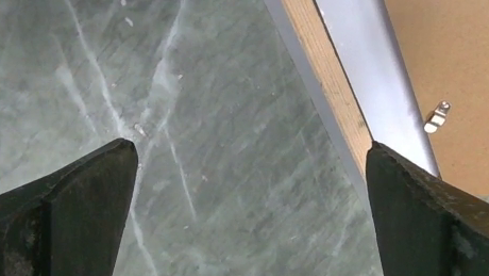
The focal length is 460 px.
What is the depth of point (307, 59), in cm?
24.8
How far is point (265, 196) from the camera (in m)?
0.27
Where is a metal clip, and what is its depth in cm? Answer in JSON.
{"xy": [439, 115], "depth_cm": 27.9}
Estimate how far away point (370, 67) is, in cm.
26.8
